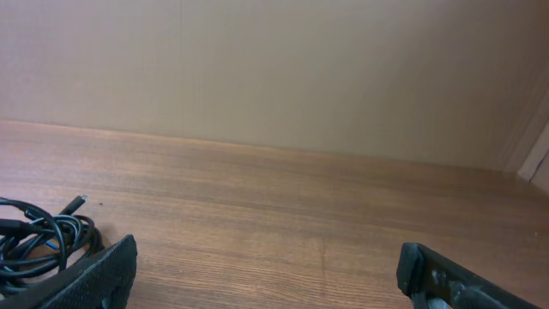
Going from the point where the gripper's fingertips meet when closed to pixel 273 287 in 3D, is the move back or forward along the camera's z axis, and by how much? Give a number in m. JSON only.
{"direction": "forward", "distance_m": 0.204}

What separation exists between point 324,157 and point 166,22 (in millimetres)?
424

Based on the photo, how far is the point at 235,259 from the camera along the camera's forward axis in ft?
1.083

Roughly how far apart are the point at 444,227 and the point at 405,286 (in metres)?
0.400

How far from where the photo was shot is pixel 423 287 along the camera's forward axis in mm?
84

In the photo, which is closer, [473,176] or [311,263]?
[311,263]

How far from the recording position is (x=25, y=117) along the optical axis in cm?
64.7

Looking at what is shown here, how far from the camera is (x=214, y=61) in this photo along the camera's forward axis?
571 mm

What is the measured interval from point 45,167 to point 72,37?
0.916 ft

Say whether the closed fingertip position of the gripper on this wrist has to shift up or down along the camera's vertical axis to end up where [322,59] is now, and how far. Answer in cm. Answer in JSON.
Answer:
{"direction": "up", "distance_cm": 22.4}

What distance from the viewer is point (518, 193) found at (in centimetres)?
54.3

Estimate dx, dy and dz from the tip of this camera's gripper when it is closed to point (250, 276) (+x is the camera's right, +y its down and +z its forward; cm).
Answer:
(-2.3, 10.3, 21.5)

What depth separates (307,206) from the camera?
0.441m

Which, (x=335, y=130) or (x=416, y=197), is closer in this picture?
(x=416, y=197)

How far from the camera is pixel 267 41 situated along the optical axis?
549mm

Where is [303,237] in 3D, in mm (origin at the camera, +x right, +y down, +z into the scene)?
(43, 113, 376)

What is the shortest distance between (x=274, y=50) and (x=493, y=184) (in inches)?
20.73

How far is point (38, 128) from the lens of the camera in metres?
0.622

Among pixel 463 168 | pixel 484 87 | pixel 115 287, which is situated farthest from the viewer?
pixel 463 168

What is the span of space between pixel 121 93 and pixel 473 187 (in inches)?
29.98

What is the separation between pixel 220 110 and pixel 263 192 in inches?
9.46

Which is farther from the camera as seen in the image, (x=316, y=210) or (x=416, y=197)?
(x=416, y=197)

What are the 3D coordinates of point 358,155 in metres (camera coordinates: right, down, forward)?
(0.199, 0.004, 0.639)

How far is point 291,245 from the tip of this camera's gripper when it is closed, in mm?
280

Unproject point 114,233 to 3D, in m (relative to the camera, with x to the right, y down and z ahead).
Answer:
(-0.200, 0.102, 0.351)

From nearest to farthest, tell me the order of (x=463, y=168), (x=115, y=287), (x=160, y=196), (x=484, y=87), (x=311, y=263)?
(x=115, y=287), (x=311, y=263), (x=160, y=196), (x=484, y=87), (x=463, y=168)

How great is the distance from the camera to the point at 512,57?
53.7 centimetres
